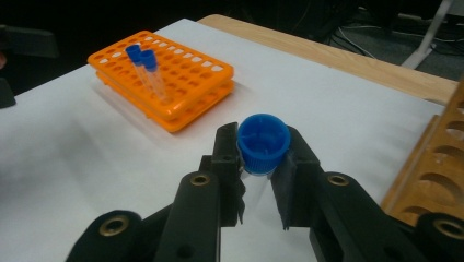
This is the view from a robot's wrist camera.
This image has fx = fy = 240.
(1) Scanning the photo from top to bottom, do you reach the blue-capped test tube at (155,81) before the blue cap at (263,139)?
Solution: yes
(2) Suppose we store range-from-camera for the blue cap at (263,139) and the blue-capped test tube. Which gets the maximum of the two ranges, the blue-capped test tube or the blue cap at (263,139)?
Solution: the blue-capped test tube
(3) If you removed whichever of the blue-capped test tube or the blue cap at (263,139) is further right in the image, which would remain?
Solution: the blue-capped test tube
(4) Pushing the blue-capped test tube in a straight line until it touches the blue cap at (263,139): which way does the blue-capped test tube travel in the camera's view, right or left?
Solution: right
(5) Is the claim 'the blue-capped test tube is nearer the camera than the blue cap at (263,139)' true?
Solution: no
